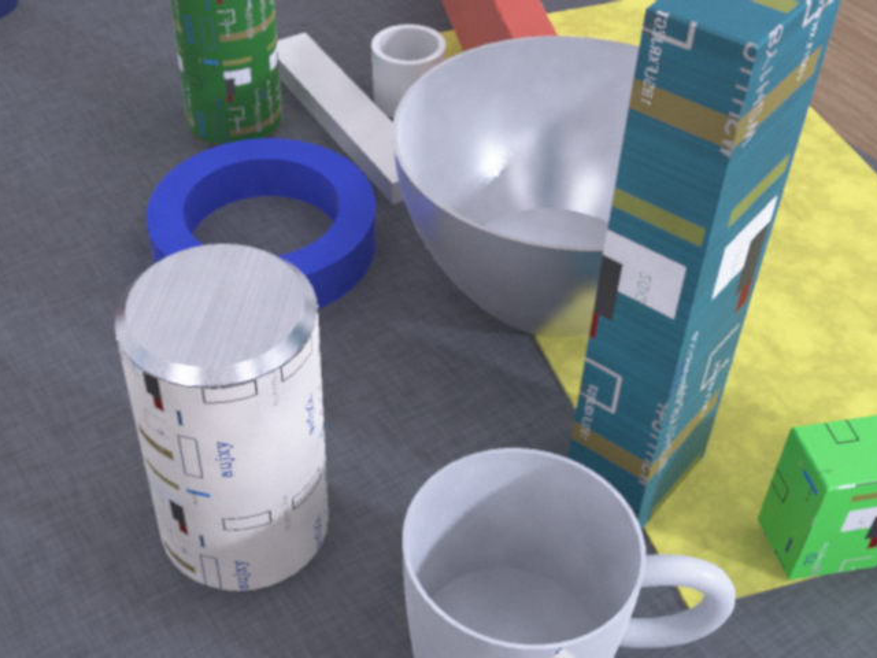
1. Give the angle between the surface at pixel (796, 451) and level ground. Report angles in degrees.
89
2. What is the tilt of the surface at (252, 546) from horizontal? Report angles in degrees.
90
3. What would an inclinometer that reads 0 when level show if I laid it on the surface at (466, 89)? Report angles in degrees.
79
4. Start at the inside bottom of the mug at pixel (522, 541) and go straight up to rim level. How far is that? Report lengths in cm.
6.4
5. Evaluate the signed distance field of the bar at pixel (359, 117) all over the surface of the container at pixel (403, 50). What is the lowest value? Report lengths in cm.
0.7
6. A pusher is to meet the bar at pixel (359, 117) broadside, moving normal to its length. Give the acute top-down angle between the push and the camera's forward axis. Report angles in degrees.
59
